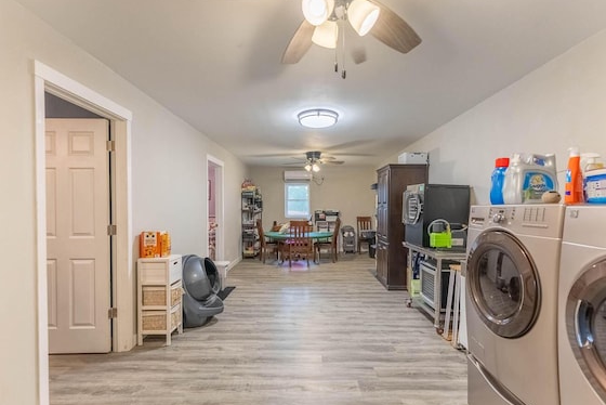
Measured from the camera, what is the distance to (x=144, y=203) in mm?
2942

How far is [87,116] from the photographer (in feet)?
9.50

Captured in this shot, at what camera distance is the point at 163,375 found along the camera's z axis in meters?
2.27

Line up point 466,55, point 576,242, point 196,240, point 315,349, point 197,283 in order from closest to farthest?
point 576,242 → point 466,55 → point 315,349 → point 197,283 → point 196,240

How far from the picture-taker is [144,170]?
2.95 metres

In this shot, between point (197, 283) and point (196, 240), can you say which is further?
point (196, 240)

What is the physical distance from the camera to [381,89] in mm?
2801

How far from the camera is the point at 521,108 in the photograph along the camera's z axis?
258 centimetres

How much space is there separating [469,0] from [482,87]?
1.39 metres

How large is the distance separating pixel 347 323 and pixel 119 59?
3.10 meters

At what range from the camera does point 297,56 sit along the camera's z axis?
1.76 m

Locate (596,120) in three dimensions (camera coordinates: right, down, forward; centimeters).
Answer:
(189, -52, 191)

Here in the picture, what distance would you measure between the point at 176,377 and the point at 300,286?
2.63 meters

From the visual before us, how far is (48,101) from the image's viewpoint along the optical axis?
2882 millimetres

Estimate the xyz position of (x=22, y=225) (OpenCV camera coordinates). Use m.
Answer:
(-1.55, 0.13, 1.72)

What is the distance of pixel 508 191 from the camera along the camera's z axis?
1.68 meters

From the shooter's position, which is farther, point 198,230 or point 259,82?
point 198,230

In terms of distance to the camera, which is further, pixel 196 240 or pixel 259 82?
pixel 196 240

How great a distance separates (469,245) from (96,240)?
2.87 meters

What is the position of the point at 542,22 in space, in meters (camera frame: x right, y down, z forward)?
(1.40, -1.05, 1.75)

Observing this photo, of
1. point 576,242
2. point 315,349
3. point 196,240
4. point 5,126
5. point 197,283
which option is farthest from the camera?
point 196,240

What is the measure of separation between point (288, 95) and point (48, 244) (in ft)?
8.00

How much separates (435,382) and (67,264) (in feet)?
10.0
